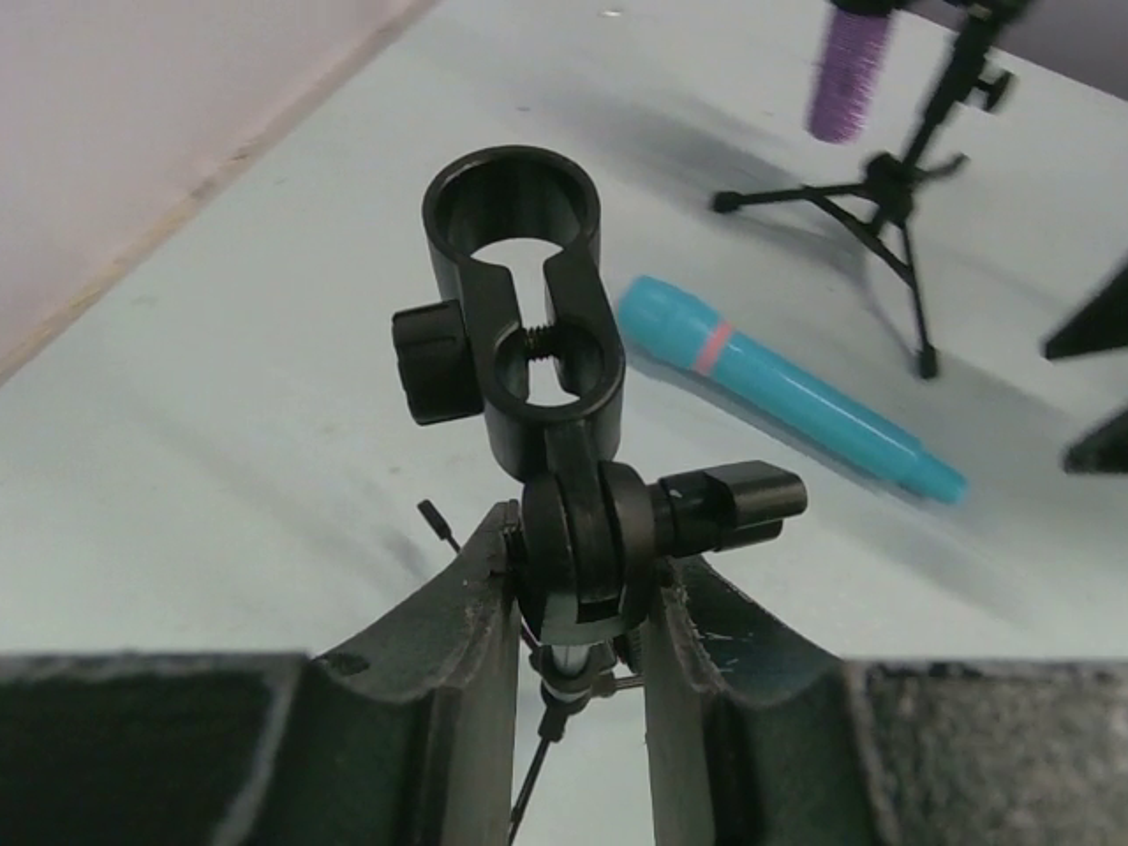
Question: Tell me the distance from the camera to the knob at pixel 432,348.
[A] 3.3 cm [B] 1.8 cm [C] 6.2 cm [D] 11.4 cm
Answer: [D] 11.4 cm

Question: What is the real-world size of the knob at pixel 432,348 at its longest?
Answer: 1.8 cm

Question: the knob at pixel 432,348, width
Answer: 1.1 cm

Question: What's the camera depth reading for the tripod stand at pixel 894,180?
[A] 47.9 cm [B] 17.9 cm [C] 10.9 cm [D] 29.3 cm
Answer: [A] 47.9 cm

